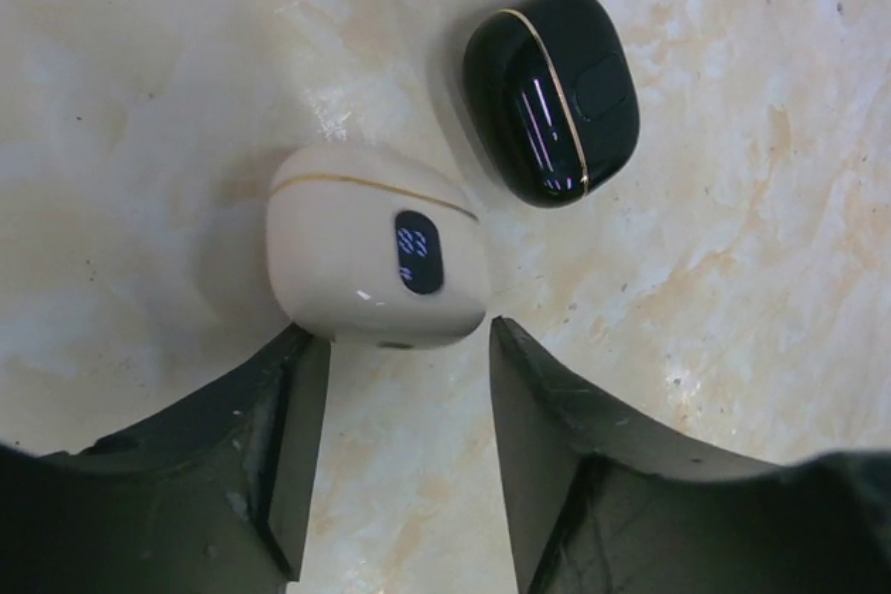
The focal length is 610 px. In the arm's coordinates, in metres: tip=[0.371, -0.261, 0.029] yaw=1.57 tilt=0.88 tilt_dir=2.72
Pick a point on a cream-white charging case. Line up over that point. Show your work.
Cream-white charging case: pixel (378, 265)
Going straight down, the gripper lands at: (403, 333)
Gap right in the picture ≈ -0.014 m
Gap up in the picture ≈ 0.019 m
Picture right, in the arm's axes = (cos(yaw), sin(yaw)) = (cos(1.57), sin(1.57)) = (0.001, 1.000)
Picture up, in the arm's axes = (-sin(yaw), cos(yaw)) = (-1.000, 0.001)
Move = gap right × picture right + gap up × picture up = -0.014 × (0.001, 1.000) + 0.019 × (-1.000, 0.001) = (-0.019, -0.014) m
Target = tip + move = (0.371, -0.261) + (-0.019, -0.014) = (0.352, -0.275) m
Length of the move = √((-0.019)² + (-0.014)²) = 0.024 m
Lined up before moving (within 0.02 m)? 0.024 ≥ 0.02, so no
